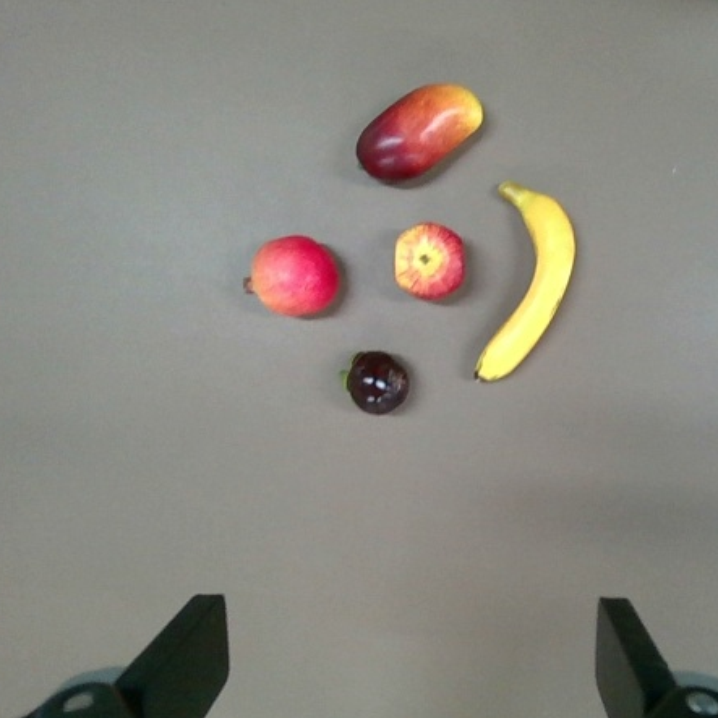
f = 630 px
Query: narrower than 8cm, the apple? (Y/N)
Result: Y
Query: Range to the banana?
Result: 58.7cm
